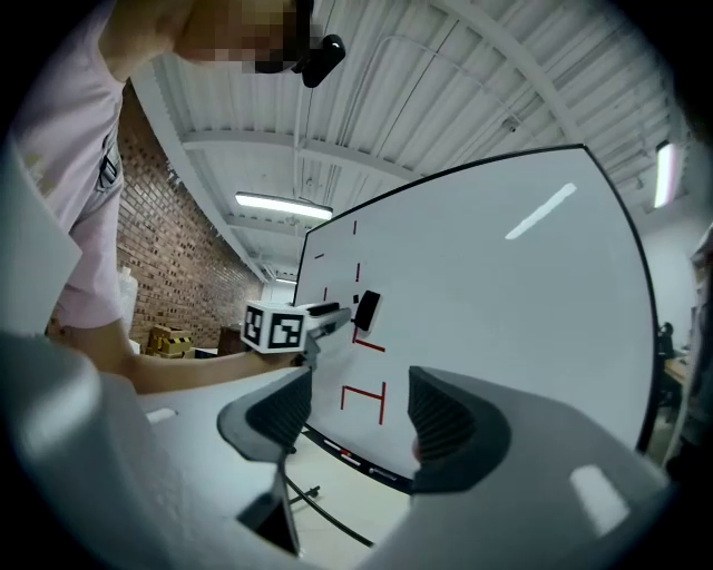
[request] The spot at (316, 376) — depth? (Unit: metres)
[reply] 0.554 metres.
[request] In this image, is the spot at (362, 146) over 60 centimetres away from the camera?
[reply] Yes.
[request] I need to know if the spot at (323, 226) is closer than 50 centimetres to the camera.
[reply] No.
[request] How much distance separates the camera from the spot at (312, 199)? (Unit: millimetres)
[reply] 2224 millimetres.
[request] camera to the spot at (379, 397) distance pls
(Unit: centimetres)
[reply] 39.5 centimetres.
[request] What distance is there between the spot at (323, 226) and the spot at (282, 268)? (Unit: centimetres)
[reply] 372.8 centimetres.
